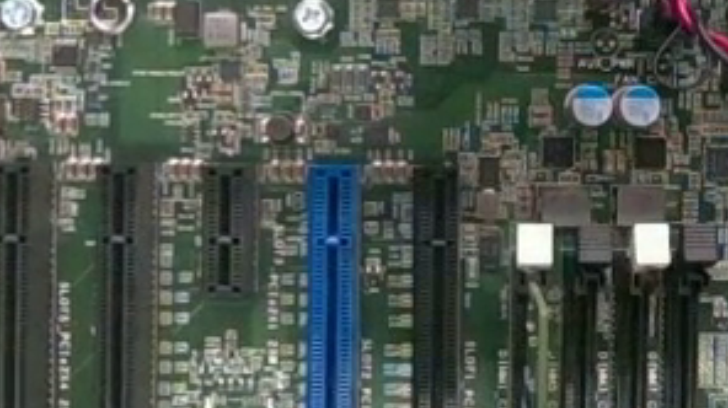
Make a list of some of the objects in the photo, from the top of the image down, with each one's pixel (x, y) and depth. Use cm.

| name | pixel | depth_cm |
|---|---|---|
| white plastic connector | [650, 244] | 17.8 |
| white plastic connector | [532, 249] | 17.9 |

